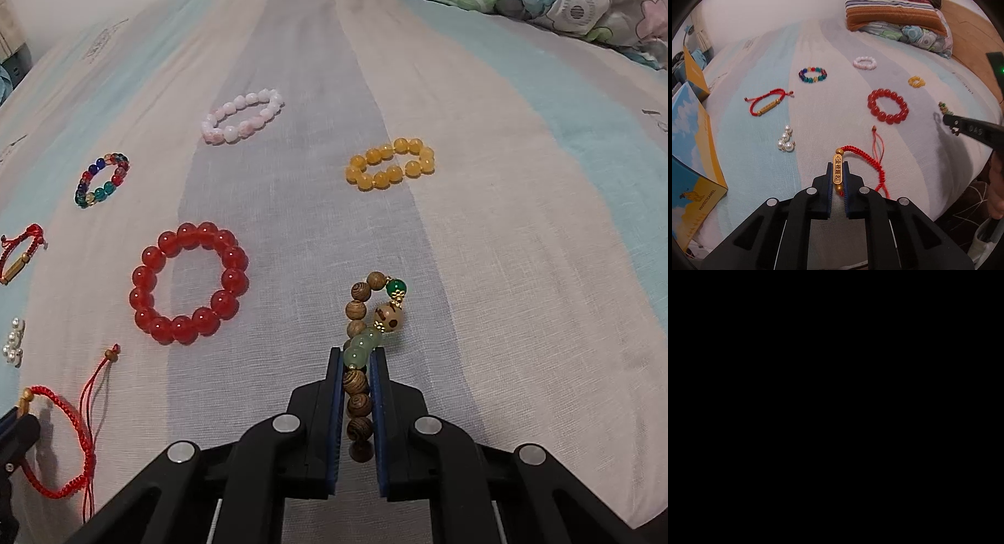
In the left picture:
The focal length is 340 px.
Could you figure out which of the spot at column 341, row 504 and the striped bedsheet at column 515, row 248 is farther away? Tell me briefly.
That would be the striped bedsheet at column 515, row 248.

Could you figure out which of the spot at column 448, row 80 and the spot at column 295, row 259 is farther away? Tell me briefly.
That would be the spot at column 448, row 80.

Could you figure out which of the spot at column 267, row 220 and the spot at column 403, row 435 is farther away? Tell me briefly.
That would be the spot at column 267, row 220.

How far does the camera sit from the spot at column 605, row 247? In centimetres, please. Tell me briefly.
About 16.4 cm from the camera.

